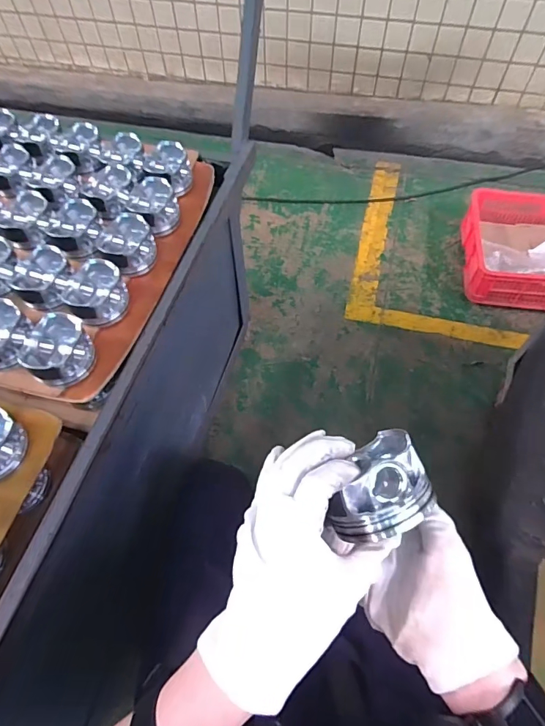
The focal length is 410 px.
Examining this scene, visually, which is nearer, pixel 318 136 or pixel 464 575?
pixel 464 575

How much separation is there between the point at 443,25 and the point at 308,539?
2.038m

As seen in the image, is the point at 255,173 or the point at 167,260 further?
the point at 255,173

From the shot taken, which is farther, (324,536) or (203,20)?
(203,20)

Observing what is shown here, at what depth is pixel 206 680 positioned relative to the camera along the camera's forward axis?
0.824 ft

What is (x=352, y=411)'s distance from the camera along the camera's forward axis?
124.1cm

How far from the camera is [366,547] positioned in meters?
0.276

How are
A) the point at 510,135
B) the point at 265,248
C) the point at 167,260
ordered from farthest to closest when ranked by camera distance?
the point at 510,135 → the point at 265,248 → the point at 167,260

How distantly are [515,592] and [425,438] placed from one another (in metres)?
0.598

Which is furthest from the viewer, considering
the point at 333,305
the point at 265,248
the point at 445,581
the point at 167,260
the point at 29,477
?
the point at 265,248

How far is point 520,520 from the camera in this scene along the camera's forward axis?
2.331 feet

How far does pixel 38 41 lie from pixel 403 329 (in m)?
2.255

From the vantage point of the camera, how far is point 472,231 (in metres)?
1.401

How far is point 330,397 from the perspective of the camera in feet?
4.138

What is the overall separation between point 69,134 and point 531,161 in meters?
1.939

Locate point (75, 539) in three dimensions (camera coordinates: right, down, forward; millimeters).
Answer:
(-231, 206, 481)

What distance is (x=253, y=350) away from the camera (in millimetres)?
1320

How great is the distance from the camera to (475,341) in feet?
4.423

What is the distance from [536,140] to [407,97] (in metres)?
0.577

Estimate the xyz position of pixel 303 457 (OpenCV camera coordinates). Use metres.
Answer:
(0.022, 0.066, 0.285)

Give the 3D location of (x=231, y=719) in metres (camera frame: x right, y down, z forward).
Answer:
(-0.024, 0.213, 0.246)

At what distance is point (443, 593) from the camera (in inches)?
11.50

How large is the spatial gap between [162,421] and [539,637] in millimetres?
657
